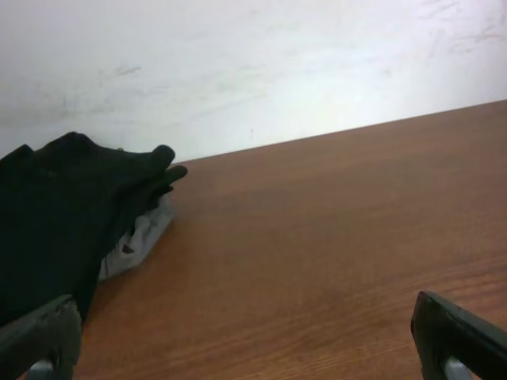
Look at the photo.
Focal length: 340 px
**The grey garment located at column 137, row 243 — how far ahead of the fingertips along the approach axis? (Unit: cm)**
24.1 centimetres

**Gripper needs to go left or right to reach the grey garment?**
left

